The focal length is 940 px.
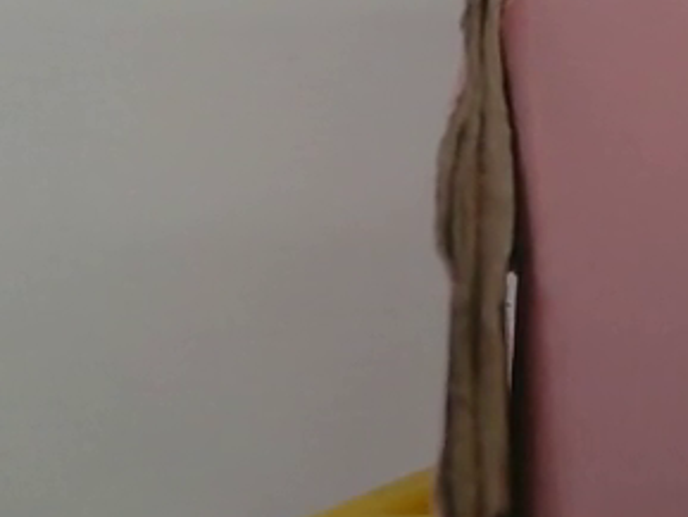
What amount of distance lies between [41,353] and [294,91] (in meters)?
0.087

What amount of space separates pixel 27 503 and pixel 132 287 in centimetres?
4.9

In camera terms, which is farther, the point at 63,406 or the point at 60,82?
the point at 60,82

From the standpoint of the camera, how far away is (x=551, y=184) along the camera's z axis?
62 millimetres

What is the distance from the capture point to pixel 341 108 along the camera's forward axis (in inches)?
9.57

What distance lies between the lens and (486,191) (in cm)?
6.3

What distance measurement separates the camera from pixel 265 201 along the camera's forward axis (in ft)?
0.756

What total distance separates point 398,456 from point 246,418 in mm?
34

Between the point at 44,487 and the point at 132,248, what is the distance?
54mm

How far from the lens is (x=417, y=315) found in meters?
0.220

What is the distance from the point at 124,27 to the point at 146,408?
0.102m

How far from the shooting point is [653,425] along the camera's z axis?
2.21 inches

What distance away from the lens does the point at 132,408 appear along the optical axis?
20.8 cm

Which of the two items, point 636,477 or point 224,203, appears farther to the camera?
point 224,203

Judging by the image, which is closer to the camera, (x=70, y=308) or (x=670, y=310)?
(x=670, y=310)

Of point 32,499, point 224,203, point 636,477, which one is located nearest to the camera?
point 636,477

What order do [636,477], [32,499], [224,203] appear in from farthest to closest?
[224,203] → [32,499] → [636,477]

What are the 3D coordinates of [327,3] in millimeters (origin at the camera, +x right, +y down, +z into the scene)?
(-4, -71, 257)

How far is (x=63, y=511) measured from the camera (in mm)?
199

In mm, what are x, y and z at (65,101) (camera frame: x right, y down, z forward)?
(-68, -39, 239)

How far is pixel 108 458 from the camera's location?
0.204 m

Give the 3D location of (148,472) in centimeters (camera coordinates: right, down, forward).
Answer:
(-3.9, 4.3, 20.3)

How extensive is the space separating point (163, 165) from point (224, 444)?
70 mm
